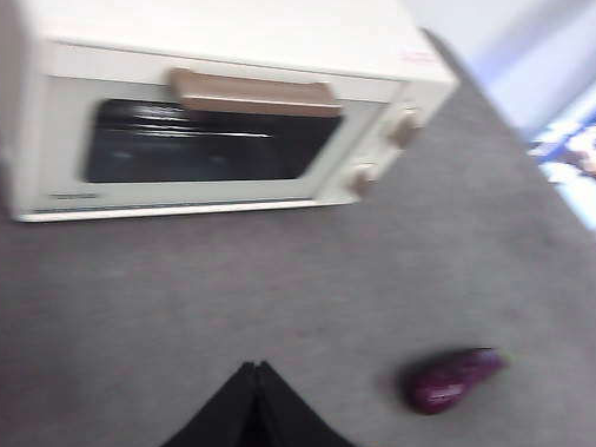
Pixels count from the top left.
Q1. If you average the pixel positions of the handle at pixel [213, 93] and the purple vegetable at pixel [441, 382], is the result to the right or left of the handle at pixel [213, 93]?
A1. right

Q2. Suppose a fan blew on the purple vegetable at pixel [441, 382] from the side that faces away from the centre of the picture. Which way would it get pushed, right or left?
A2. left

